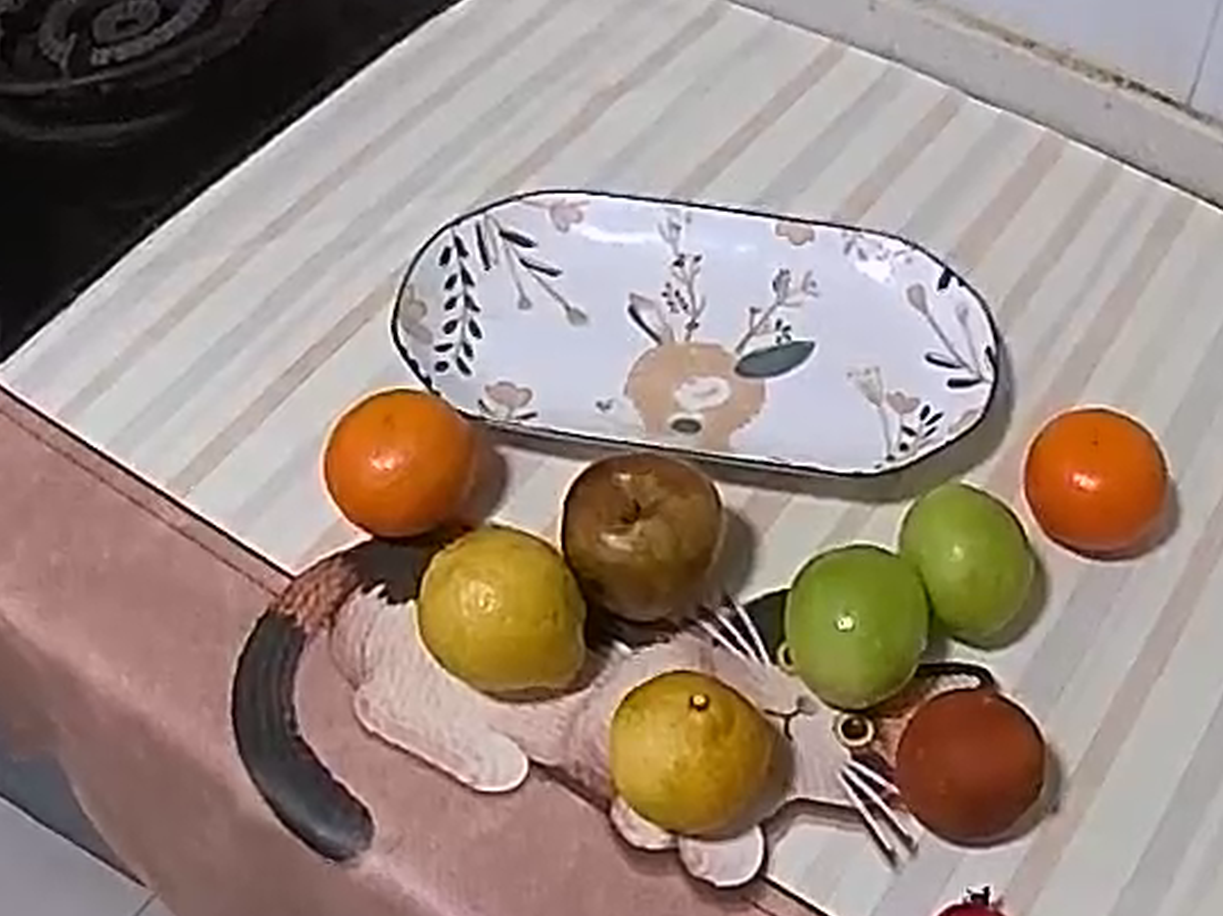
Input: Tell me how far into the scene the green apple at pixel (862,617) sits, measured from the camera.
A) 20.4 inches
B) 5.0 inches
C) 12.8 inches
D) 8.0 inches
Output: A
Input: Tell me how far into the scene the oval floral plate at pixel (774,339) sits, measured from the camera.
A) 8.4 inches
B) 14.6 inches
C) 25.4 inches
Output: C
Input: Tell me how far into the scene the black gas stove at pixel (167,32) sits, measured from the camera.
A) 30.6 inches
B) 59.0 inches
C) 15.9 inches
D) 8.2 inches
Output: A
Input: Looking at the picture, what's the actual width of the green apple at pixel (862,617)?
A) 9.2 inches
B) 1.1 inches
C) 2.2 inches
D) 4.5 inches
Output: C
